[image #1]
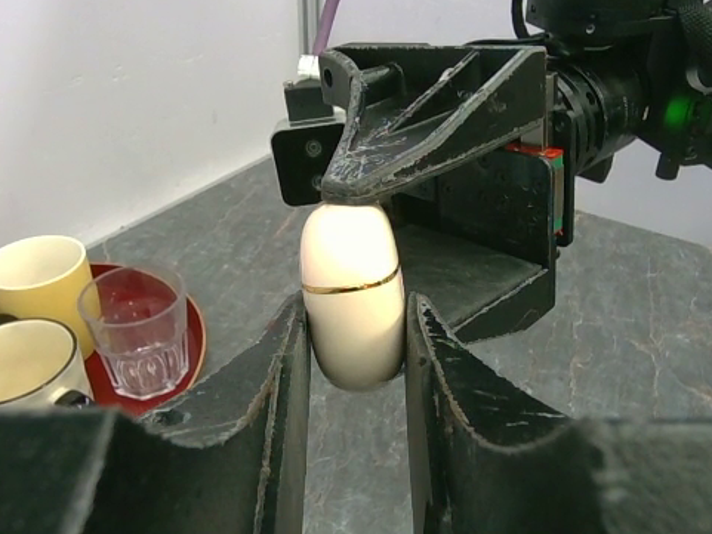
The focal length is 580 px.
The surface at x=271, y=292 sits 63 centimeters from the camera.
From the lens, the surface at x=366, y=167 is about 14 centimeters away.
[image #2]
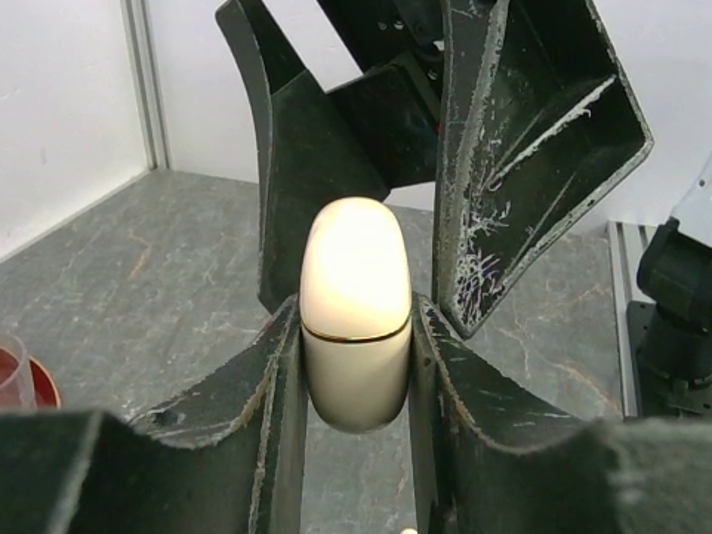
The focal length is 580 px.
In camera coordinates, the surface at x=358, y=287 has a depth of 11 centimeters.
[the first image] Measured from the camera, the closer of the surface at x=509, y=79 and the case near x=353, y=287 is the case near x=353, y=287.
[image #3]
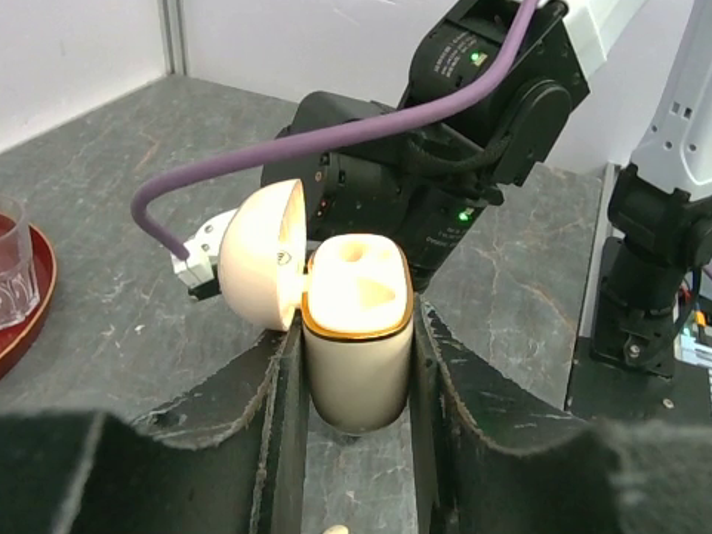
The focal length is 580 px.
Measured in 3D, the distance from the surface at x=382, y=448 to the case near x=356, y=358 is 33 centimeters.
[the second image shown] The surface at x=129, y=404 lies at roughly 51 centimeters from the camera.
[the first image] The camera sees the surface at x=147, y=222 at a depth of 75 centimeters.
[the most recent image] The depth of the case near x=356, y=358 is 11 centimeters.
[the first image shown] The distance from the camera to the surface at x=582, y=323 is 59 centimeters.
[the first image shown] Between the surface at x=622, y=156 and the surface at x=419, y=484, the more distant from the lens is the surface at x=622, y=156.
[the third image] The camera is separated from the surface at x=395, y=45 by 82 centimeters.
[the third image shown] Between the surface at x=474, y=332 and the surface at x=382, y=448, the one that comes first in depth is the surface at x=382, y=448.
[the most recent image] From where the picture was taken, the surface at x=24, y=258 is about 47 centimeters away.
